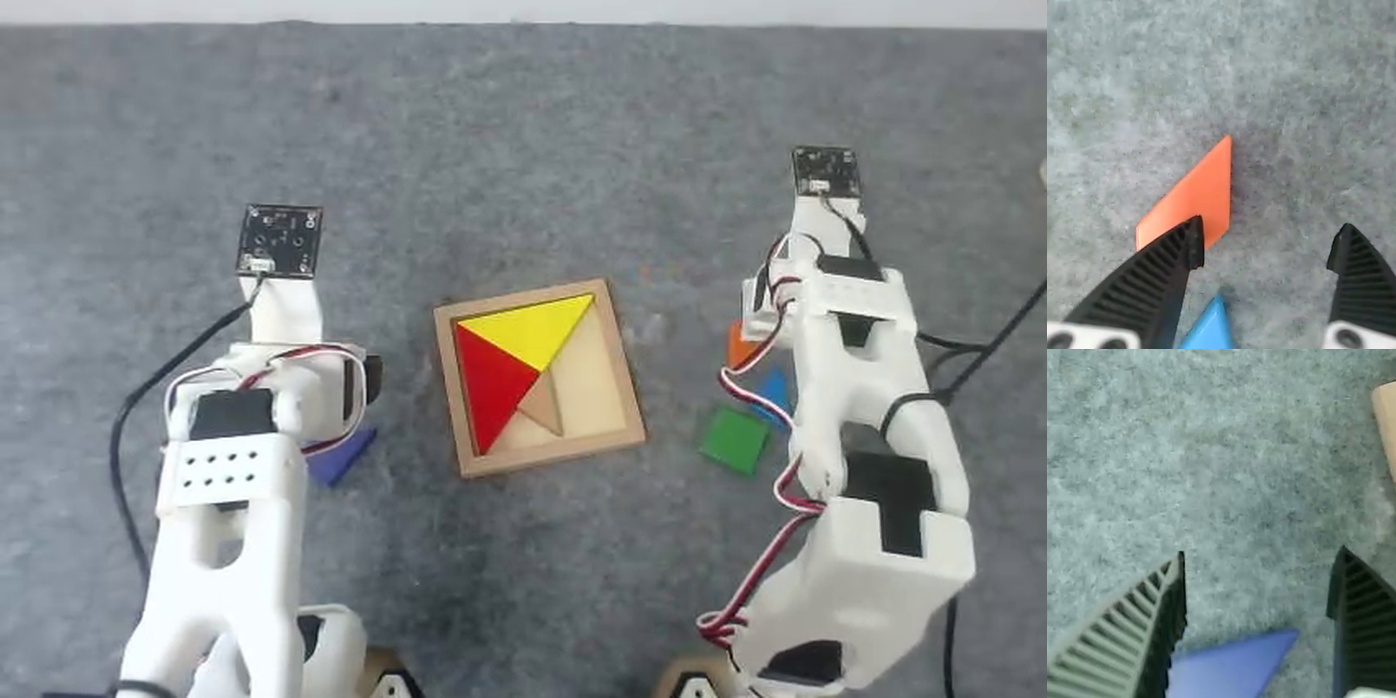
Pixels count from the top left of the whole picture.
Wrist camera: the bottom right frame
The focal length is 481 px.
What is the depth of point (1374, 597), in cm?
10.8
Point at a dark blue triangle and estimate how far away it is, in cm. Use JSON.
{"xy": [1221, 681], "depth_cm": 16.9}
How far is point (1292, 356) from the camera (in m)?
0.189
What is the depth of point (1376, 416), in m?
0.184
